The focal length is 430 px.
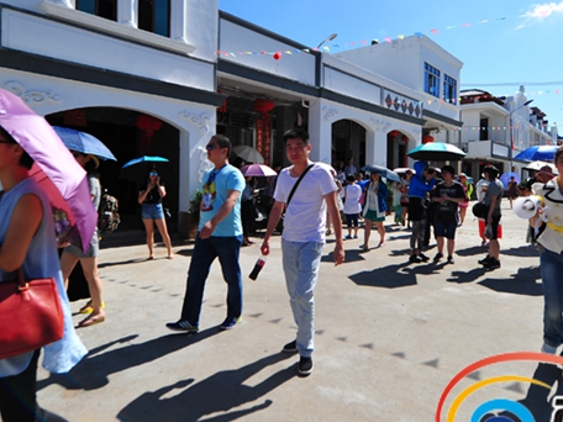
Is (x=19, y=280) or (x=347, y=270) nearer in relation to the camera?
(x=19, y=280)

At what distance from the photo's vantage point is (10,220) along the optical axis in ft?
5.75

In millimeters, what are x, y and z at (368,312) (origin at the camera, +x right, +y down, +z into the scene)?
(920, 1054, 4681)

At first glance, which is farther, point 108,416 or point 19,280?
point 108,416

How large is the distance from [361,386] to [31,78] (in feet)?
23.0

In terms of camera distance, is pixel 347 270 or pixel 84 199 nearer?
pixel 84 199

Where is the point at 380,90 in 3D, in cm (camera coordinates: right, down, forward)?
(376, -457, 1599)

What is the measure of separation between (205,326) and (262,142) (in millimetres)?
10093

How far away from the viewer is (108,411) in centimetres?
282

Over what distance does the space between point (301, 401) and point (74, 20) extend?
750 centimetres

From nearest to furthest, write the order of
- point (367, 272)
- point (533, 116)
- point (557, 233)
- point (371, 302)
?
1. point (557, 233)
2. point (371, 302)
3. point (367, 272)
4. point (533, 116)

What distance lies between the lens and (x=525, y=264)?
7.27 metres

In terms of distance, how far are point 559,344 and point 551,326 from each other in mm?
222

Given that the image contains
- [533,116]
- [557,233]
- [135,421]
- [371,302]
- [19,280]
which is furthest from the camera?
[533,116]

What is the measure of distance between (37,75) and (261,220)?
584 centimetres

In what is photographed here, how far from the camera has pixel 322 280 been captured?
19.6 feet

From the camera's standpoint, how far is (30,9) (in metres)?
6.97

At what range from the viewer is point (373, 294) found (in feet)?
17.7

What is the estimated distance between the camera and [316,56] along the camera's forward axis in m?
12.9

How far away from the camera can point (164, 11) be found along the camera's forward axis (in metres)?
8.92

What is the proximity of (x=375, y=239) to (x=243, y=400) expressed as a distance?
7.10 meters

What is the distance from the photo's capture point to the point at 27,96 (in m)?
6.99

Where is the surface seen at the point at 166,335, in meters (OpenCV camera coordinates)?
(-1.05, 1.11, 4.06)
